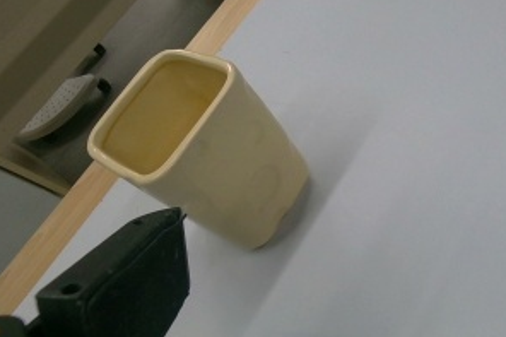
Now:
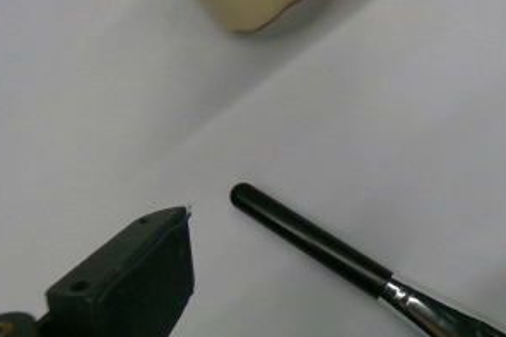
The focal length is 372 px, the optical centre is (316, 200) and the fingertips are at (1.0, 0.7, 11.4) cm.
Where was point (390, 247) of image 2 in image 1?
out of view
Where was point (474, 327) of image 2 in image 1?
out of view
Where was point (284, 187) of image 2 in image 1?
[324, 334]
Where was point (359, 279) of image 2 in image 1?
out of view
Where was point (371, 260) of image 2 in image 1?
out of view
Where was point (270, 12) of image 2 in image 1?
[272, 229]
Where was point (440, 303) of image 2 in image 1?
out of view
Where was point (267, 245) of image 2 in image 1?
out of view
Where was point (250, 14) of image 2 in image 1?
[260, 233]
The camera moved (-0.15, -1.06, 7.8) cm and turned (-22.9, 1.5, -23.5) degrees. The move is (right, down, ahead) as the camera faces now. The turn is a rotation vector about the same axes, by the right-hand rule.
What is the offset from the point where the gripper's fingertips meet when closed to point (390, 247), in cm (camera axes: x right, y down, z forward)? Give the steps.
Same point in image 1: out of view, so can't triangulate
Depth by eye ≈ 14.5 cm
Right of the camera = (x − centre x) × depth / focal length = (390 − 316) × 14.5 / 372 = 2.9 cm
Down from the camera = (y − centre y) × depth / focal length = (247 − 200) × 14.5 / 372 = 1.8 cm
From the fingertips = (right, down, depth) − fingertips = (2.9, 1.8, 14.5) − (1.0, 0.7, 11.4) = (1.9, 1.1, 3.1) cm
Would the fingertips close on that exact spot? no
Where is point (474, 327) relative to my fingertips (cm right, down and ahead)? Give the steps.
Same point in image 1: out of view, so can't triangulate
Depth by eye ≈ 12.7 cm
Right of the camera = (x − centre x) × depth / focal length = (474 − 316) × 12.7 / 372 = 5.4 cm
Down from the camera = (y − centre y) × depth / focal length = (327 − 200) × 12.7 / 372 = 4.3 cm
From the fingertips = (right, down, depth) − fingertips = (5.4, 4.3, 12.7) − (1.0, 0.7, 11.4) = (4.4, 3.6, 1.3) cm
Would the fingertips close on that exact spot? no
